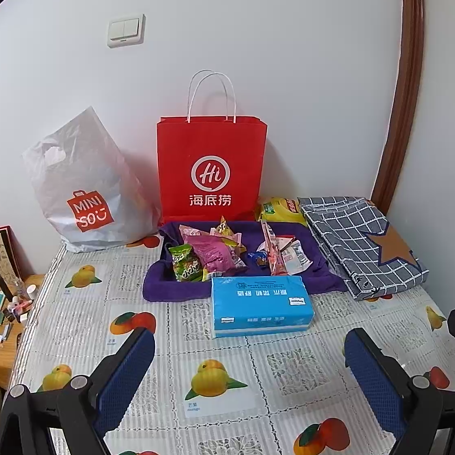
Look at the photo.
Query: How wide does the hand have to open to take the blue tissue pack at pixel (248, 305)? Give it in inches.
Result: 3.6 inches
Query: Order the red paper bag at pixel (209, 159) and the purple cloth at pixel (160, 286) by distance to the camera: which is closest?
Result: The purple cloth
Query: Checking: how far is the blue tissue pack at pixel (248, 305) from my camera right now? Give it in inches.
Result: 14.3 inches
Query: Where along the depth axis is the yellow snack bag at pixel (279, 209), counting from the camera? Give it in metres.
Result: 0.643 metres
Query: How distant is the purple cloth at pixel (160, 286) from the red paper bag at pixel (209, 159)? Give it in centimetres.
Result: 27.8 centimetres
